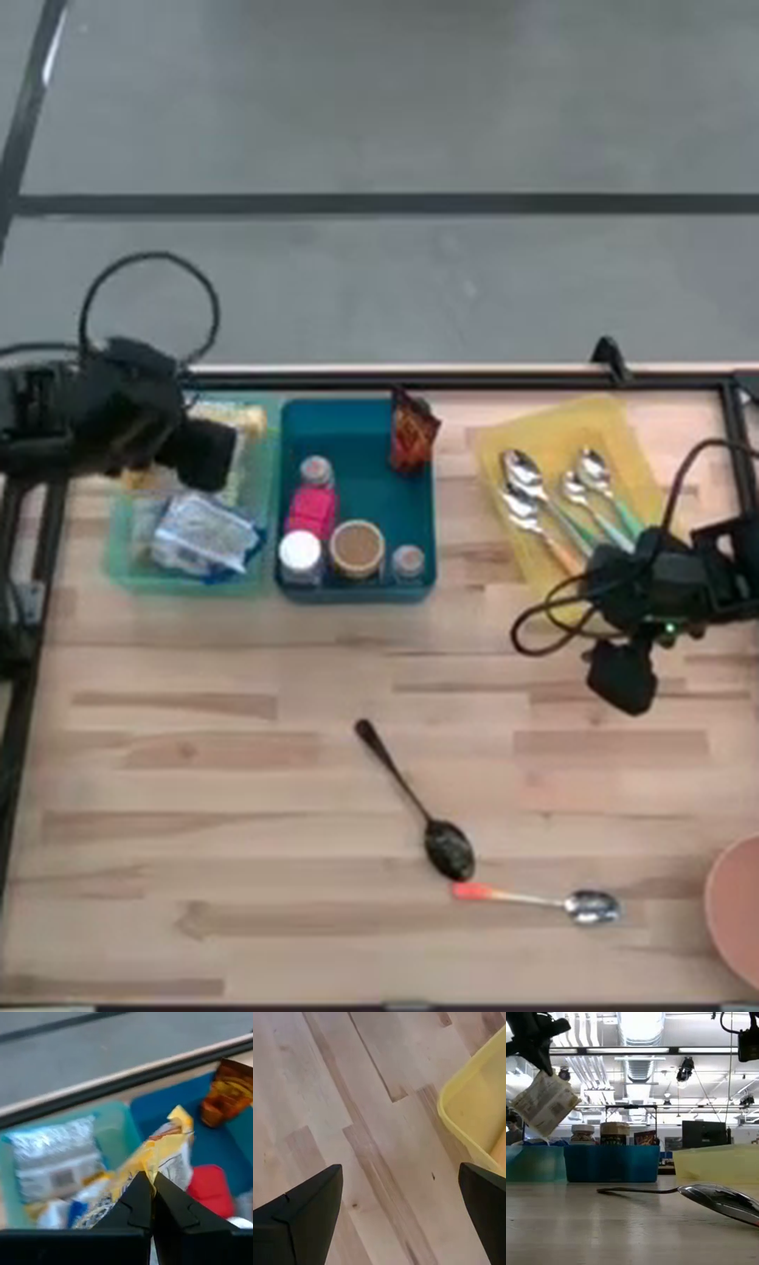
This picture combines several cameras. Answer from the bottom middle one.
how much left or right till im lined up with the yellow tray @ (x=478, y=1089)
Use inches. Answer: 3.1 inches right
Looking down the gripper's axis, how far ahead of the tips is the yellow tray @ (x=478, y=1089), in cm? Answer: roughly 12.5 centimeters
